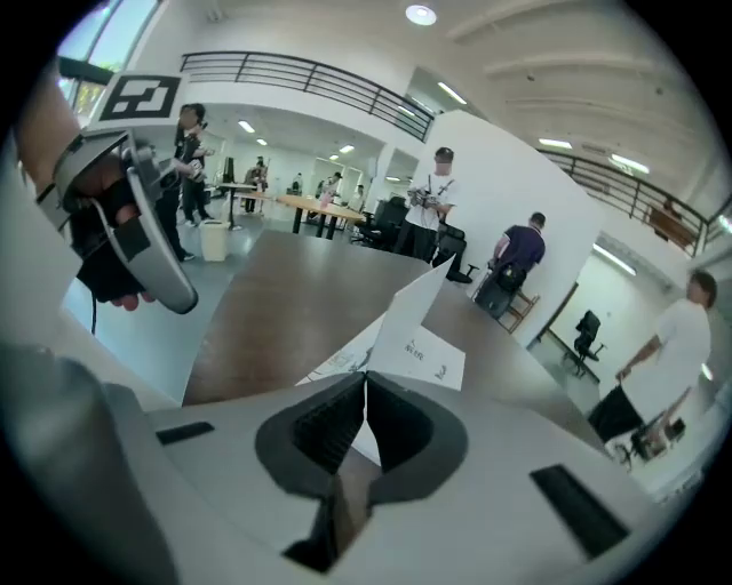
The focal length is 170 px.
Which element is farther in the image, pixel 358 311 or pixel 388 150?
pixel 388 150

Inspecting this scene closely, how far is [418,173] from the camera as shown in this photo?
3.769 meters

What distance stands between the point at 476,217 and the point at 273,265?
3125mm

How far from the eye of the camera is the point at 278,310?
285mm

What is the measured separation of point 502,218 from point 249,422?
122.04 inches

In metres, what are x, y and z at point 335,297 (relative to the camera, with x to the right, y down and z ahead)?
(-0.064, 0.019, 0.375)

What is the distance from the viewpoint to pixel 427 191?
1.567 metres

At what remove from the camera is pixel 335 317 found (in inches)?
12.60

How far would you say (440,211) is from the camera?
155.8 cm

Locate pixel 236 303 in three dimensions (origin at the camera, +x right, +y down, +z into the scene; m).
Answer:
(-0.224, 0.025, 0.261)

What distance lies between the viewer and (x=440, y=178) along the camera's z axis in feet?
4.972

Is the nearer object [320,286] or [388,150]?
[320,286]

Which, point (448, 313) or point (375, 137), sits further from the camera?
point (375, 137)

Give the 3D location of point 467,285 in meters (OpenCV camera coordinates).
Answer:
(1.591, -0.064, 2.460)

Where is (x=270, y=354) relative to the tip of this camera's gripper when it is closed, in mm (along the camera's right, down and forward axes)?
(-121, 37, 104)

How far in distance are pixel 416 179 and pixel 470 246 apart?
2.422 metres

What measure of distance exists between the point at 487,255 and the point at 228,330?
9.703ft

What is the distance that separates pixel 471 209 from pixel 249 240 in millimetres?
3693

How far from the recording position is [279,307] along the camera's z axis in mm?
290

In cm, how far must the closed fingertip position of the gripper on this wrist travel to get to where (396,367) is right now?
16.3

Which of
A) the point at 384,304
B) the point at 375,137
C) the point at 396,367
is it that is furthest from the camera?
the point at 375,137

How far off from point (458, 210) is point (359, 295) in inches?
128.70

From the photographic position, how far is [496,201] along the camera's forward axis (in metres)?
2.130

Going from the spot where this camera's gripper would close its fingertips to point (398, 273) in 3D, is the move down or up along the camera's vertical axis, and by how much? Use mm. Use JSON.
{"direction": "up", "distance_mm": 111}

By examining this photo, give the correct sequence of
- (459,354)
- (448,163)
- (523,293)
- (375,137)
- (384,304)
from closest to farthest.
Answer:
(459,354) < (384,304) < (448,163) < (523,293) < (375,137)

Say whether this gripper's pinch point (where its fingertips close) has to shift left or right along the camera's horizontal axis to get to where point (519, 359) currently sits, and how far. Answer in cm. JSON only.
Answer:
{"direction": "right", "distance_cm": 45.0}

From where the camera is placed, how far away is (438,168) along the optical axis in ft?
4.868
